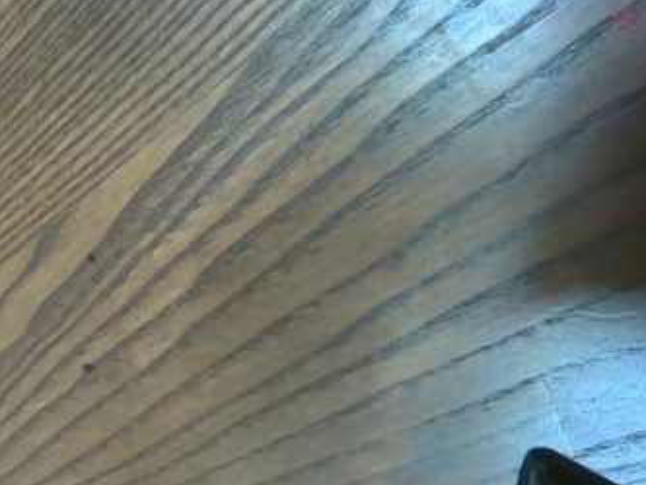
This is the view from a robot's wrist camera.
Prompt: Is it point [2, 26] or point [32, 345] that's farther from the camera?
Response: Point [32, 345]

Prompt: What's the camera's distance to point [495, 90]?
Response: ~11.9 centimeters

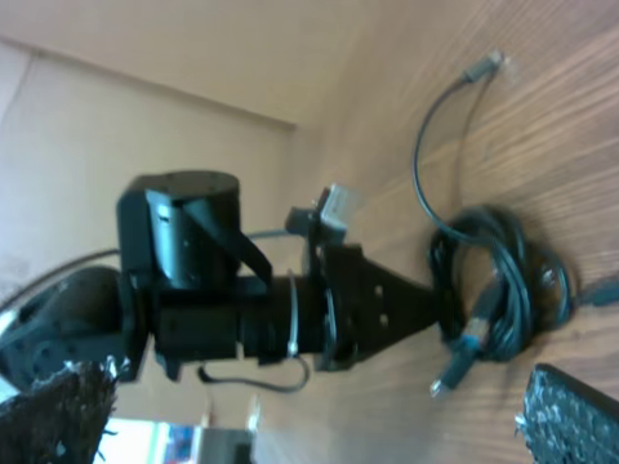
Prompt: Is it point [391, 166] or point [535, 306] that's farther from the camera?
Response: Point [391, 166]

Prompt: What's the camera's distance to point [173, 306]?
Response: ~26.1 centimeters

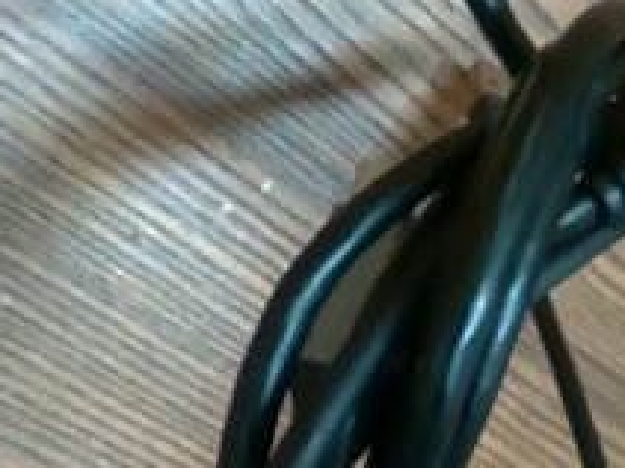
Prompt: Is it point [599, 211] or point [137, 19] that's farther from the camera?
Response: Point [137, 19]

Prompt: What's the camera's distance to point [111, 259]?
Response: ~20.6 centimeters

